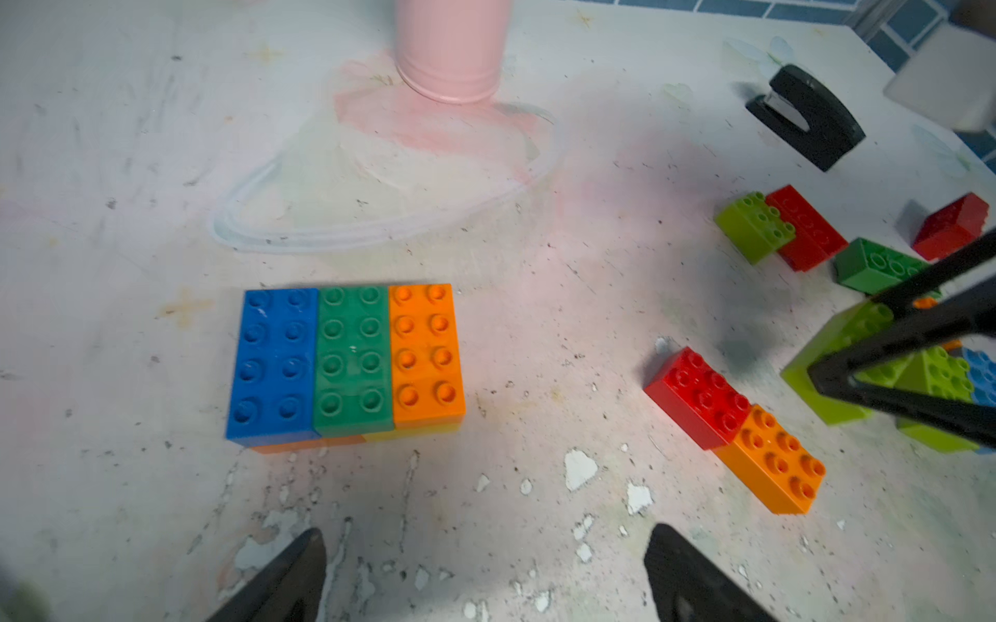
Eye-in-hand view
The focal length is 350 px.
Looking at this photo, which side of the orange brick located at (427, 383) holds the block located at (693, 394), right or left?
Right.
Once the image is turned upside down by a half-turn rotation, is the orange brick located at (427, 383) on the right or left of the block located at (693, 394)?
Right.
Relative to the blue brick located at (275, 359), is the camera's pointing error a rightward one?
Yes.
